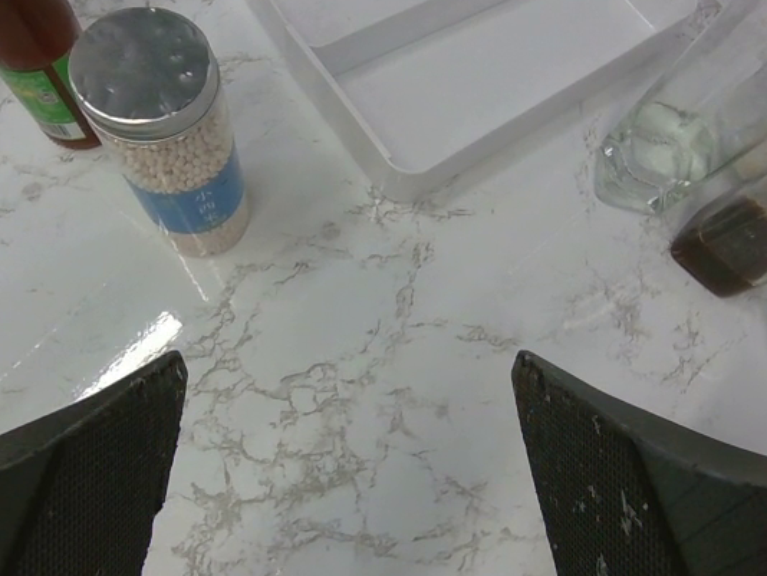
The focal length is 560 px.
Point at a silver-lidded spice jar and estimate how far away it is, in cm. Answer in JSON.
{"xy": [144, 69], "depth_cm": 22.1}
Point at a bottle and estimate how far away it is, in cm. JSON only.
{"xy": [13, 9], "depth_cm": 26.4}
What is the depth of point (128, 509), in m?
0.112
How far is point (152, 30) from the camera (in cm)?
22.7
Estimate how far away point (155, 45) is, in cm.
22.5
